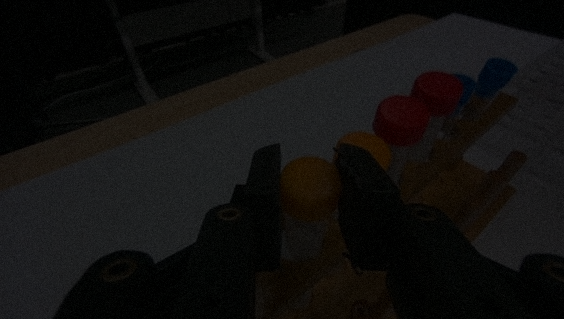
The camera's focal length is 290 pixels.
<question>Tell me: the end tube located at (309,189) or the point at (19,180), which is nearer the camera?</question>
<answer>the end tube located at (309,189)</answer>
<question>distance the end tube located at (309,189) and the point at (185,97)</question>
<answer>14.8 inches</answer>
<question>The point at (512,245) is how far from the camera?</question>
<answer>8.5 inches</answer>
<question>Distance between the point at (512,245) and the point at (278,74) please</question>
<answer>14.2 inches</answer>
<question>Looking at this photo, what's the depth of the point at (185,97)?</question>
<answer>16.4 inches</answer>
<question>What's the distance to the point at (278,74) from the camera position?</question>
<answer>18.0 inches</answer>
